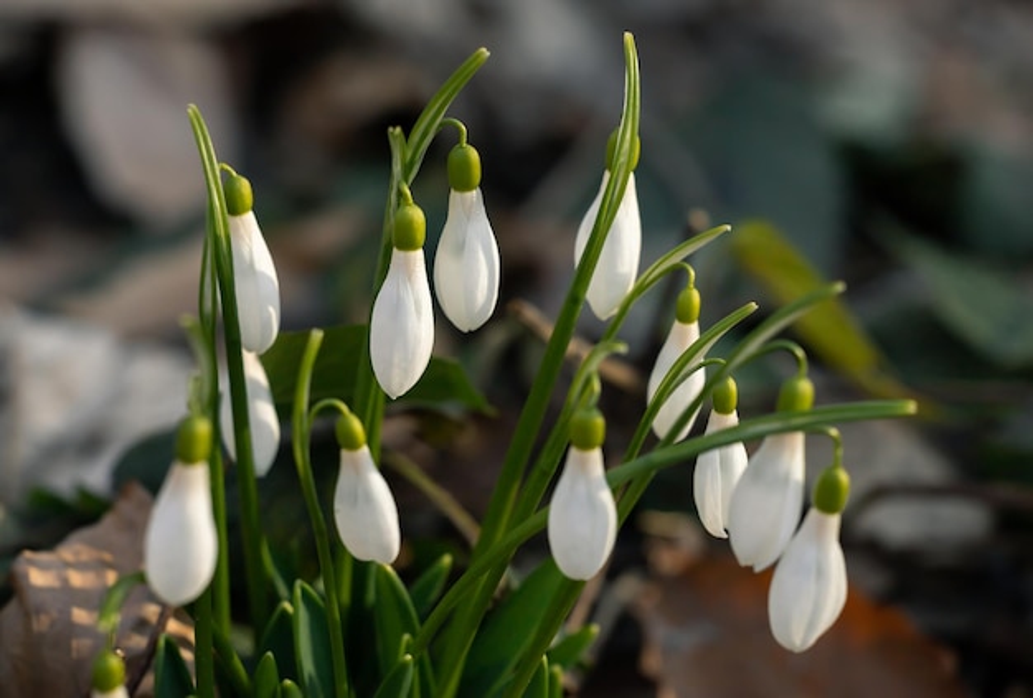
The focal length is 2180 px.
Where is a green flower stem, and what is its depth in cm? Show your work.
Location: (236, 372)
Edge pixels: (192, 104), (256, 634)
Apparent size = sqrt((256 - 192)^2 + (634 - 104)^2) = 534 px
Actual size ≈ 6.8 cm
Depth = focal length * actual size / apparent size = 2180 * 6.8 / 534 = 27.8 cm
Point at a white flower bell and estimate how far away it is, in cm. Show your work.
Location: (403, 309)
Edge pixels: (396, 396), (406, 192)
Apparent size = sqrt((406 - 396)^2 + (396 - 192)^2) = 204 px
Actual size ≈ 2.5 cm
Depth = focal length * actual size / apparent size = 2180 * 2.5 / 204 = 26.7 cm
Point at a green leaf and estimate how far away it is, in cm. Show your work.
Location: (345, 372)
Edge pixels: (263, 358), (484, 396)
Apparent size = sqrt((484 - 263)^2 + (396 - 358)^2) = 224 px
Actual size ≈ 3.3 cm
Depth = focal length * actual size / apparent size = 2180 * 3.3 / 224 = 32.1 cm
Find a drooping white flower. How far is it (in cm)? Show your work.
Location: (251, 271)
Edge pixels: (236, 175), (264, 350)
Apparent size = sqrt((264 - 236)^2 + (350 - 175)^2) = 177 px
Actual size ≈ 2.2 cm
Depth = focal length * actual size / apparent size = 2180 * 2.2 / 177 = 27.1 cm
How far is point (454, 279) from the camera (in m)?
0.270
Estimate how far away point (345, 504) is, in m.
0.258
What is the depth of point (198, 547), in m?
0.235
